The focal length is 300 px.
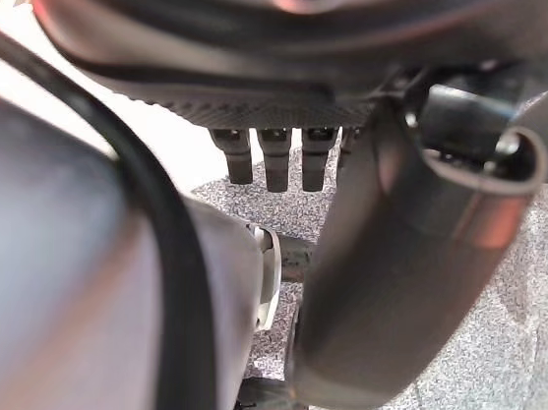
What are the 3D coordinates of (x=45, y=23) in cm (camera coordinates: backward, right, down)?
(-5.9, -4.4, -3.5)

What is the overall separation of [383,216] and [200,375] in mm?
53

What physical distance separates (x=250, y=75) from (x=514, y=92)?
1.93 inches

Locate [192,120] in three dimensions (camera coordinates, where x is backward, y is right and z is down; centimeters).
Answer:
(-8.8, -2.4, -2.5)

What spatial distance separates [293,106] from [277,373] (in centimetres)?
50.8

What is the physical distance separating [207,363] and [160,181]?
4.1cm

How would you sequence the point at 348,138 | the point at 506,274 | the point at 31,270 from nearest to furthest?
the point at 31,270 → the point at 348,138 → the point at 506,274

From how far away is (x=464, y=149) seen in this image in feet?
0.18

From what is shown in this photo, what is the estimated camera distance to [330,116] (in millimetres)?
75

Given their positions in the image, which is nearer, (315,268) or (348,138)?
(315,268)

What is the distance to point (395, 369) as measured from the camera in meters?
0.08

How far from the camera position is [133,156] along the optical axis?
6.7 cm

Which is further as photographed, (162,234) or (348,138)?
(348,138)

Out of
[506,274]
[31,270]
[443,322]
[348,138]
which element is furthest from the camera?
[506,274]

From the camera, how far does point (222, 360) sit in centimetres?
9.8

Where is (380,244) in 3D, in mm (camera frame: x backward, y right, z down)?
(-61, 22, 8)

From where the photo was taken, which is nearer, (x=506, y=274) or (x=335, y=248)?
(x=335, y=248)

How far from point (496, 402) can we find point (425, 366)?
23.39 inches

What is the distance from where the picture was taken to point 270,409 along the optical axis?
0.44 metres

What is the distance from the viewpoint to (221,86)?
0.06m

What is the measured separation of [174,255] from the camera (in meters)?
0.06

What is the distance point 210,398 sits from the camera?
8.3cm
